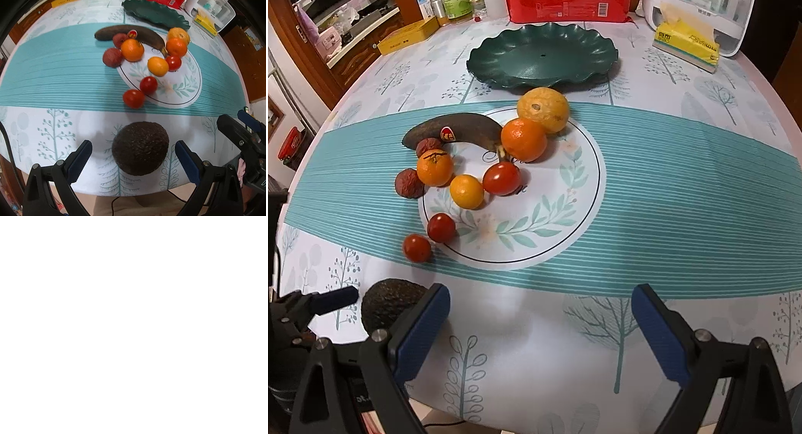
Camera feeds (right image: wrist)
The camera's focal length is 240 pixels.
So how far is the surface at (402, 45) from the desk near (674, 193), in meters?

0.760

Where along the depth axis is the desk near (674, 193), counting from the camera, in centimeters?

20.9

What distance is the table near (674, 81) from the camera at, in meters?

0.283

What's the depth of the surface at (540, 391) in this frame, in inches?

6.0

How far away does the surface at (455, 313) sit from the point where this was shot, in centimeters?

18.7

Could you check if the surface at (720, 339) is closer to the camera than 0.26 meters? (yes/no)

Yes

